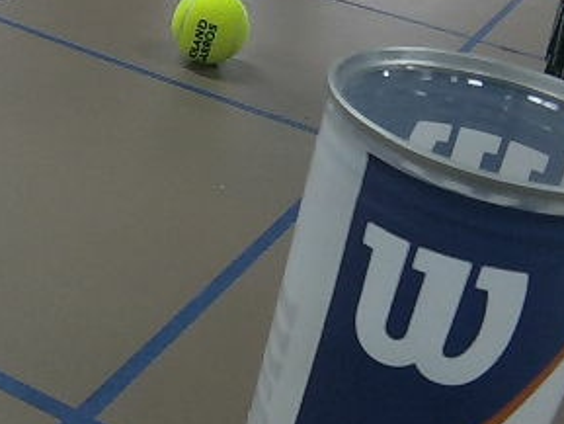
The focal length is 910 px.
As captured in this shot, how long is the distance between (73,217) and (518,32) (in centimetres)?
73.9

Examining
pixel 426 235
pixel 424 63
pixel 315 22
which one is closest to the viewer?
pixel 426 235

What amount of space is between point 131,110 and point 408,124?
1.610 feet

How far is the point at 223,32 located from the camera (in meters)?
0.796

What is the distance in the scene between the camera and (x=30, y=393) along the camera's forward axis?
0.400 m

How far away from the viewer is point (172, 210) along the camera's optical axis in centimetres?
57.7

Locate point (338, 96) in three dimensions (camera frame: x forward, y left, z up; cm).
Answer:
(20.0, -1.2, 2.5)

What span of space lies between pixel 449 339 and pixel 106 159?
0.455 m

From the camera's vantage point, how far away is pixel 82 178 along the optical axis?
1.933ft

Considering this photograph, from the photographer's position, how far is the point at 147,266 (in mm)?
512

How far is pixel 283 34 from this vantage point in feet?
3.092

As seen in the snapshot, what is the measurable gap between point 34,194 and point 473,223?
42.2 centimetres

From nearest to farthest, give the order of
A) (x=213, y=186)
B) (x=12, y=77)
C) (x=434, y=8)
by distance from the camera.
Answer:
(x=213, y=186) → (x=12, y=77) → (x=434, y=8)

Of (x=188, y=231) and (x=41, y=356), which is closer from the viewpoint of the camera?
(x=41, y=356)

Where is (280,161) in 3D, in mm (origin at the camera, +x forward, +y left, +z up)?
(672, 2, 37)

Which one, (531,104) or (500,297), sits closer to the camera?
(500,297)

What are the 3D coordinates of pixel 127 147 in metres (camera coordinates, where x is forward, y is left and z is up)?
(0.644, 0.111, 0.046)

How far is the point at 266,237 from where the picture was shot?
1.869 ft

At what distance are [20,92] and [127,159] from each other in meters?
0.126

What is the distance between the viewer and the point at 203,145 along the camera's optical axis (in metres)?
0.669

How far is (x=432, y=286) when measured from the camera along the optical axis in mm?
192

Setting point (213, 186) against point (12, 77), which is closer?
point (213, 186)

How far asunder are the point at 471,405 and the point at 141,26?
73.5 centimetres
